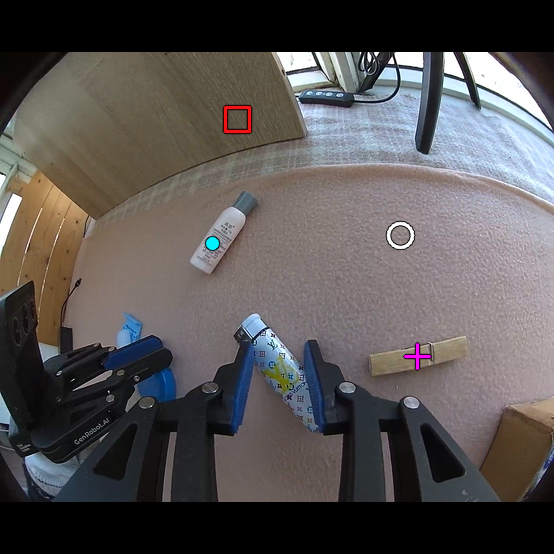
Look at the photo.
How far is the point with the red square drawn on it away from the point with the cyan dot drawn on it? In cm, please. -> 13.4 cm.
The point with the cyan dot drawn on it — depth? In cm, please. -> 15.0 cm.
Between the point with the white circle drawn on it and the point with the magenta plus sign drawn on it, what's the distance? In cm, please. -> 7.4 cm.
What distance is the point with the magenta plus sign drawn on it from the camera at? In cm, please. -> 9.0 cm.
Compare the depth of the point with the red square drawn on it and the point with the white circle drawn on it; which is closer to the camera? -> The point with the white circle drawn on it.
